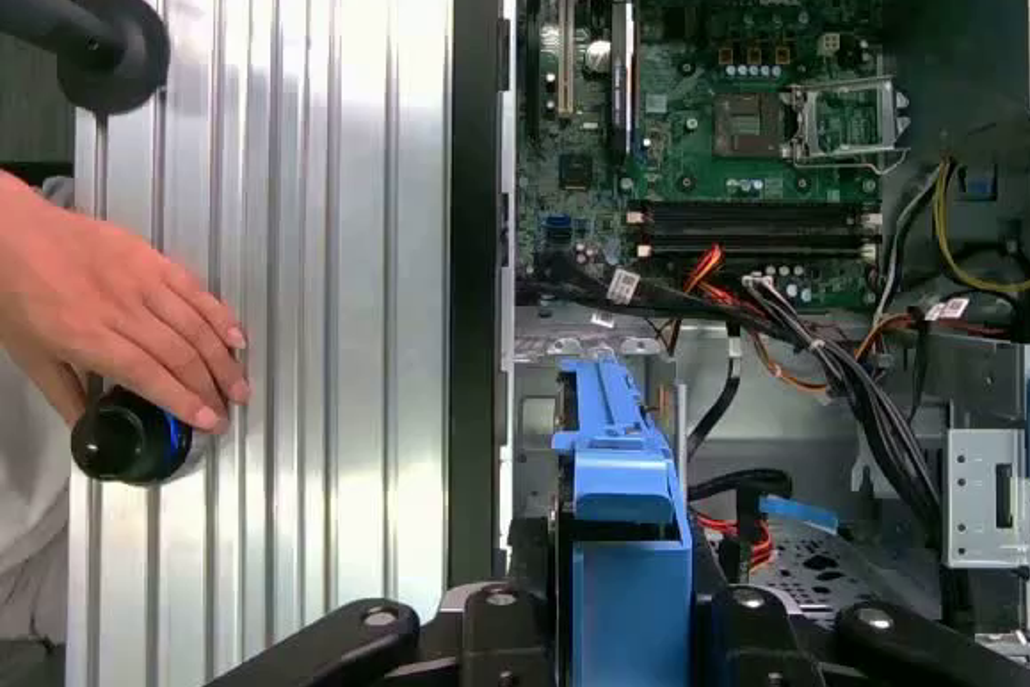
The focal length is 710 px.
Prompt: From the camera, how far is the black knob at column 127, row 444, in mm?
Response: 419 millimeters or so.

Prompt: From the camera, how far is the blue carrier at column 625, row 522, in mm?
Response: 122 millimeters or so.

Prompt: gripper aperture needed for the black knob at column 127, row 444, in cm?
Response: I'd estimate 6.4 centimeters.

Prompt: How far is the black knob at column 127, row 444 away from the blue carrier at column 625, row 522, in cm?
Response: approx 40.8 centimeters

